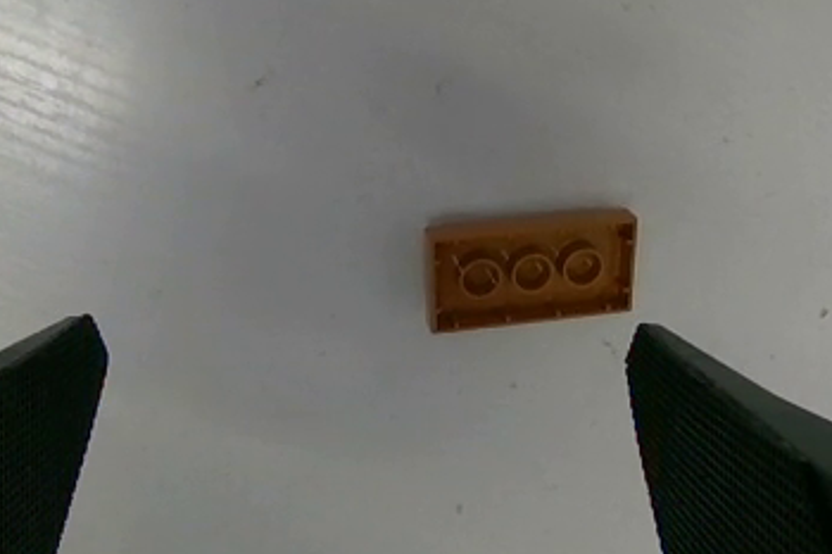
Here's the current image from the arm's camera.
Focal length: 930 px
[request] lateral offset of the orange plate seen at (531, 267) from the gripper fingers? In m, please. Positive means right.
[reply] +0.045
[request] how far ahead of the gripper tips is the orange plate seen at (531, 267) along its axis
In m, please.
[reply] 0.089
